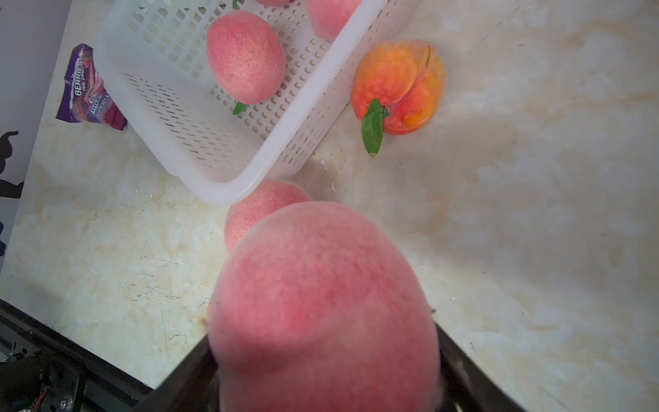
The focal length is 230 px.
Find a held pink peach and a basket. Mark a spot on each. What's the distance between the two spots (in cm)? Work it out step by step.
Held pink peach: at (320, 303), depth: about 6.3 cm
Basket: at (249, 185), depth: about 14.8 cm
Difference across the image: about 5.8 cm
Depth difference = 14.8 - 6.3 = 8.5 cm
Distance = sqrt(difference across the image^2 + depth difference^2) = sqrt(5.8^2 + 8.5^2) = 10.3 cm
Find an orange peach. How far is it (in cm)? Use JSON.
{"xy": [395, 86], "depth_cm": 16.6}
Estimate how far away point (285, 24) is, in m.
0.284
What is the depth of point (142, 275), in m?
0.314
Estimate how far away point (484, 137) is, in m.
0.197
